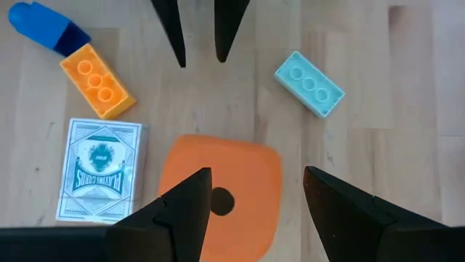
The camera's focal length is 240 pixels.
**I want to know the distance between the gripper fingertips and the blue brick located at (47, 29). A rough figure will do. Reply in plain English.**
The blue brick located at (47, 29) is located 9 inches from the end effector's fingertips.

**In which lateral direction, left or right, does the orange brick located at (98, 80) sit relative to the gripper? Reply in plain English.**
The orange brick located at (98, 80) is positioned to the gripper's left.

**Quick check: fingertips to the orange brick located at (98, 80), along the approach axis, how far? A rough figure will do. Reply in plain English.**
In the pointing direction, the distance still to close between the jaws and the orange brick located at (98, 80) is 5 inches.

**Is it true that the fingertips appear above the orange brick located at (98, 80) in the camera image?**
No.

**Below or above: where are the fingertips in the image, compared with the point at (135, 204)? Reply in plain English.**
The fingertips appear above the point at (135, 204) in the image.

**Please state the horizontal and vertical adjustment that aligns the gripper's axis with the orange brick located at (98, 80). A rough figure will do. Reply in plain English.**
Aligning the claw with the orange brick located at (98, 80) in the tool frame takes 5 inches left and 1 inch up.

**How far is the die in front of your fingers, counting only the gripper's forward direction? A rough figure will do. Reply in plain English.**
In the gripper's forward direction, the gap from the tips to the die measures 1 inch.

